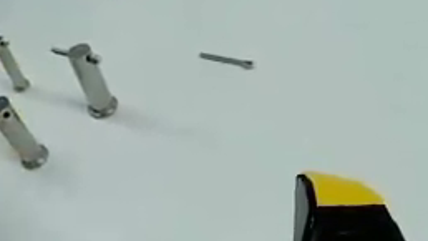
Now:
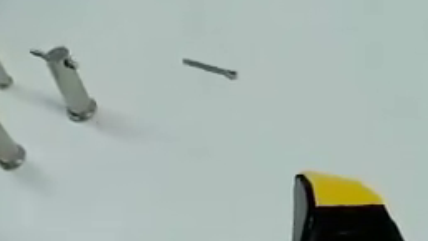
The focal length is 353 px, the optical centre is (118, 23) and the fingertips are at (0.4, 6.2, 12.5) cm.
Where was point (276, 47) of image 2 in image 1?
[285, 39]
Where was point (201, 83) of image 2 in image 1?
[217, 76]
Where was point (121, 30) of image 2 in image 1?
[137, 29]
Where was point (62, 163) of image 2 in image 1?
[83, 160]
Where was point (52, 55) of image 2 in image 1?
[73, 52]
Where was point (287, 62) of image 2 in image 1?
[297, 53]
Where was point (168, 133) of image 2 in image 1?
[189, 125]
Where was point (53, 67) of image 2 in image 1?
[75, 64]
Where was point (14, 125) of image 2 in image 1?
[35, 124]
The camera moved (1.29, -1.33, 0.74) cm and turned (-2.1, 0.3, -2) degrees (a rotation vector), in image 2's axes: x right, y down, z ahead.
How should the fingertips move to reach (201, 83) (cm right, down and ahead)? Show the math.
Same point in image 1: (217, 76)
Lens distortion: small
With the camera's turn undone = (217, 76) rotated by (2.1, -0.3, 2) degrees = (213, 66)
Shift in y = 66 - 83 = -17 px
Pixels from centre = 66 - 23 = 43 px
Depth = (focal length · move down - pixels from centre · move ahead) / shift = (353 · (-1.33) - 43 · 0.74) / (-17) = (-469.49 - 31.82) / (-17) = -501.31 / (-17) = 29.5 cm
Right of the camera ≈ 7.2 cm
Down from the camera ≈ 5.2 cm
Offset = (right, down, depth) - fingertips = (7.2, 5.2, 29.5) - (0.4, 6.2, 12.5) = (6.8, -1.0, 17.0) cm
Would the fingertips close on that exact spot? no
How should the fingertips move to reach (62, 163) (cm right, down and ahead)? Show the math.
Same point in image 1: (83, 160)
Lens distortion: too large to triangulate
Depth ≈ 25.4 cm
Right of the camera ≈ -4.3 cm
Down from the camera ≈ 10.8 cm
Offset = (right, down, depth) - fingertips = (-4.3, 10.8, 25.4) - (0.4, 6.2, 12.5) = (-4.7, 4.6, 12.9) cm
Would the fingertips close on that exact spot? no
